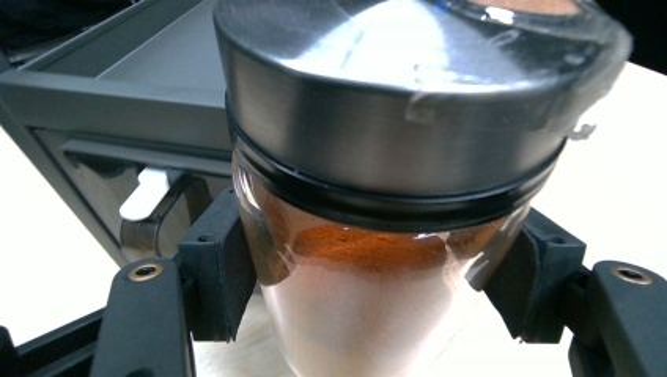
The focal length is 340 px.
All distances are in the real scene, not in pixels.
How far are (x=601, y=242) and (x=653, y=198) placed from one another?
0.076 m

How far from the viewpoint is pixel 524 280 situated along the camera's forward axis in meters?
0.076

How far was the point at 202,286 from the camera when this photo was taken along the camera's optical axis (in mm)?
72

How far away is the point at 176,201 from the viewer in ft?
0.411

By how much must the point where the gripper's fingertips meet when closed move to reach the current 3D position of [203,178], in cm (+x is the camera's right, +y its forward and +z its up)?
(-5.8, 1.2, 1.1)

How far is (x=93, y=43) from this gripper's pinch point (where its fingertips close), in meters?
0.161

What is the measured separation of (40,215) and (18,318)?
0.084 m

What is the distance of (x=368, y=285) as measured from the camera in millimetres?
64

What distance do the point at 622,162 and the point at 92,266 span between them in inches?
16.28

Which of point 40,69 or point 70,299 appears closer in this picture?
point 40,69

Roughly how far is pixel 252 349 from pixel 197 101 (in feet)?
0.408

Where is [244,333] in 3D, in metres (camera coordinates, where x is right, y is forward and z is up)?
(-0.045, 0.173, -0.074)

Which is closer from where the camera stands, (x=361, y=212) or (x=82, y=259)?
(x=361, y=212)

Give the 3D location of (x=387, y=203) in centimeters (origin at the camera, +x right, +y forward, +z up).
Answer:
(0.8, 5.2, -0.2)

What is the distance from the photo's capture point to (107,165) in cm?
12.8

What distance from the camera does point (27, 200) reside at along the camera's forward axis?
10.38 inches

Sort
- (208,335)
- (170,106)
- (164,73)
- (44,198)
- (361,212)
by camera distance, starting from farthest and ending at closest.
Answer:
1. (44,198)
2. (164,73)
3. (170,106)
4. (208,335)
5. (361,212)

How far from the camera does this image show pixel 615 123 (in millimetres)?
329

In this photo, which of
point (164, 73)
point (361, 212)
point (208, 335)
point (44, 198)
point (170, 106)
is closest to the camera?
point (361, 212)

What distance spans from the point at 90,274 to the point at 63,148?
132 mm

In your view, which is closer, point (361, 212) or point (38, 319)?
point (361, 212)

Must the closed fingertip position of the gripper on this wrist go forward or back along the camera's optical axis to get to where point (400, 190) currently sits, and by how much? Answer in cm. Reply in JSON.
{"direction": "back", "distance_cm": 6.2}

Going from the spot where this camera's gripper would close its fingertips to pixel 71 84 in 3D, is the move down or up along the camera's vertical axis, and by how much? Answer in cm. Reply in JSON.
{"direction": "up", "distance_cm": 4.2}

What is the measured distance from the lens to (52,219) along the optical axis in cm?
25.1

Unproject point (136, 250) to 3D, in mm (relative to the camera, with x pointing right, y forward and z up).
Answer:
(-70, 121, -22)

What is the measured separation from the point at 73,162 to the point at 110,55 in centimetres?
8.0

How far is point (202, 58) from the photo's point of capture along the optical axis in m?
0.191
